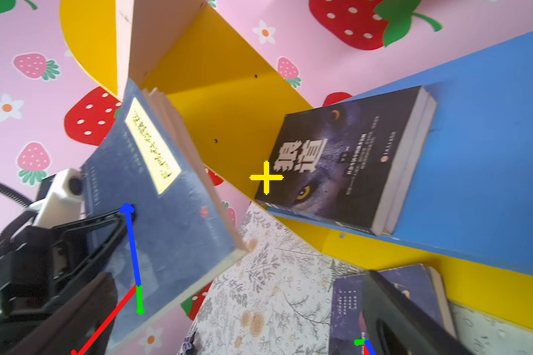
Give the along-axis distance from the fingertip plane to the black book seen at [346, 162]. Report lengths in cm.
16.8
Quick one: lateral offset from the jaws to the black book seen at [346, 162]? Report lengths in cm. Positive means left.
-11.7
